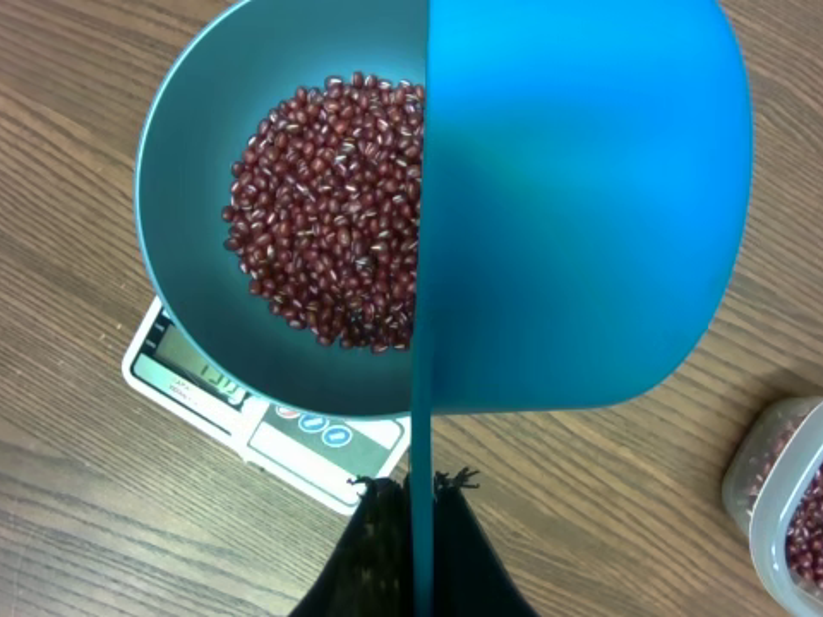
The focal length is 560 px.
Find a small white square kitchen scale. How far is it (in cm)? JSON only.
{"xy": [318, 451], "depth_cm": 29.3}
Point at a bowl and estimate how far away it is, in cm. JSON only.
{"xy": [268, 50], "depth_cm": 22.5}
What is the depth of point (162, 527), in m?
0.311
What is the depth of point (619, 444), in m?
0.313
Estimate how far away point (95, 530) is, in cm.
31.1
